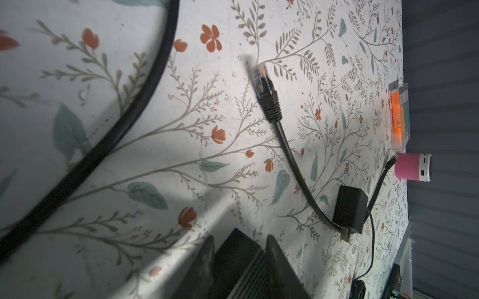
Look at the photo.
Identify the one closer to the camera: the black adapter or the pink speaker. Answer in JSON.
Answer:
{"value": "black adapter"}
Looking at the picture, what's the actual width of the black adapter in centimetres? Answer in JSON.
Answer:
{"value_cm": 4}
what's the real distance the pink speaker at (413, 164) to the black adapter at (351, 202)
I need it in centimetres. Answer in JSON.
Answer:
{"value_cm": 32}
